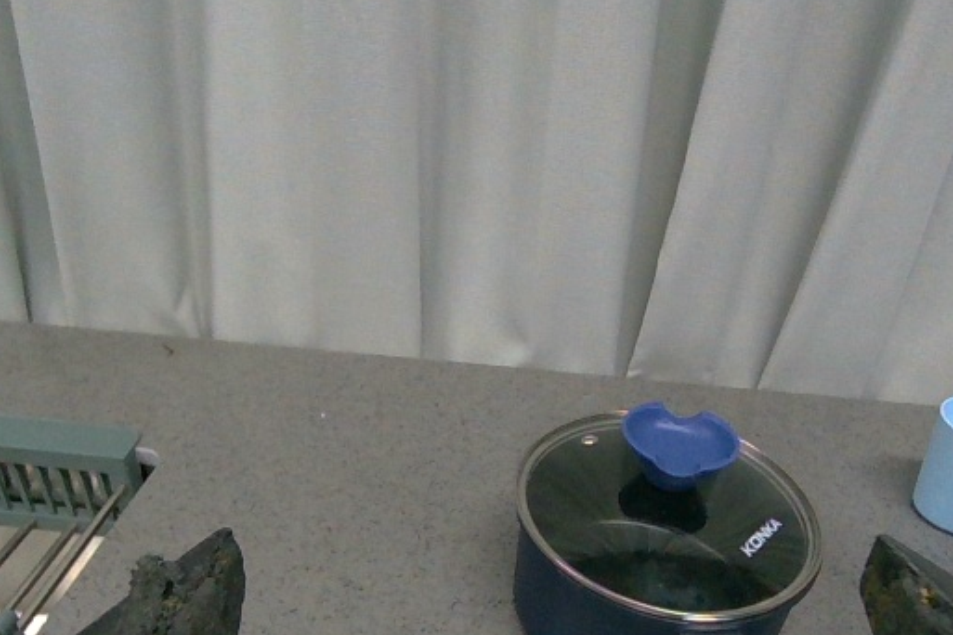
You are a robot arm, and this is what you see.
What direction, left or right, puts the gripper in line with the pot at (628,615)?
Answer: right
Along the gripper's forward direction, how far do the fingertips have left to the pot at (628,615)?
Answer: 18.2 centimeters
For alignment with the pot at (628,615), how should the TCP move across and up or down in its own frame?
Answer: 6.2 centimeters to the right / 19.1 centimeters down
